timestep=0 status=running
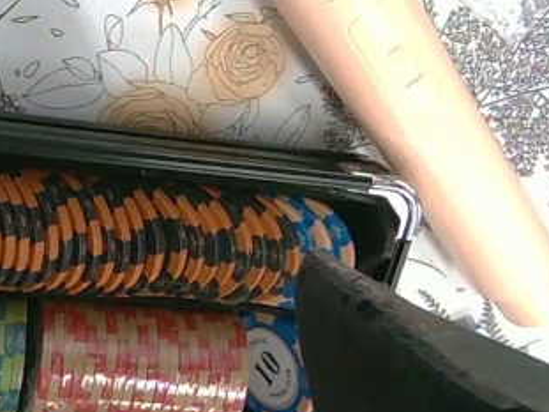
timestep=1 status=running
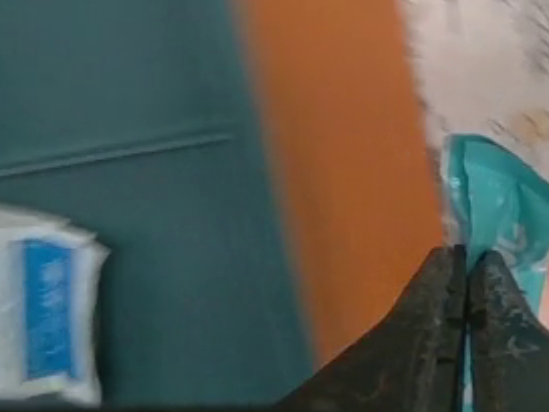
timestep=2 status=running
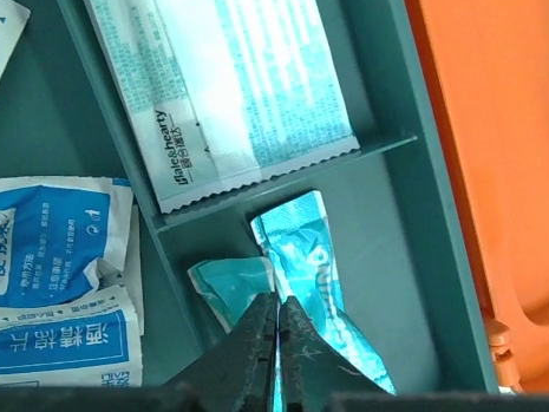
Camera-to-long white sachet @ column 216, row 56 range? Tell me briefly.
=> About 14.0 cm from the camera.
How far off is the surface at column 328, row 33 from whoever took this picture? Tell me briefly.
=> Estimated at 14.7 cm.
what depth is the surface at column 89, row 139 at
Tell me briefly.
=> About 14.4 cm.
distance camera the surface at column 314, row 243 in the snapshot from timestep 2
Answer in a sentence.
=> It's roughly 15.6 cm from the lens.
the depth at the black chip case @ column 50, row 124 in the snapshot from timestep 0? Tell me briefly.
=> Depth: 21.9 cm.
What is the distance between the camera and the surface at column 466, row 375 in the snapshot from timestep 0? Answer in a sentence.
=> That's 8.9 cm.
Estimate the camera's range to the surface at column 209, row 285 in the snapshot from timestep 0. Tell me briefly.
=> 24.2 cm.
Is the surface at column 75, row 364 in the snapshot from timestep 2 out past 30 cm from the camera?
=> nope
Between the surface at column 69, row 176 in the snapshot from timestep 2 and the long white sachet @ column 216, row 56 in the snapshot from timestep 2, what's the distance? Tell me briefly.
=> ~5.3 cm
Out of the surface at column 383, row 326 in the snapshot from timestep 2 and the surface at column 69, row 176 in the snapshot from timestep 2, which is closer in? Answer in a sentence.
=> It looks like the surface at column 69, row 176 in the snapshot from timestep 2 is nearer.
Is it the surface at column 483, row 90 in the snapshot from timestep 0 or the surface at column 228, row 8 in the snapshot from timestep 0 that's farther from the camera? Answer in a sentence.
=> The surface at column 483, row 90 in the snapshot from timestep 0 is further.
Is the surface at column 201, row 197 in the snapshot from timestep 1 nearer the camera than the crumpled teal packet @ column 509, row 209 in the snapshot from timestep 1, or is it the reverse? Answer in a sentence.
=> Pretty sure it's the crumpled teal packet @ column 509, row 209 in the snapshot from timestep 1.
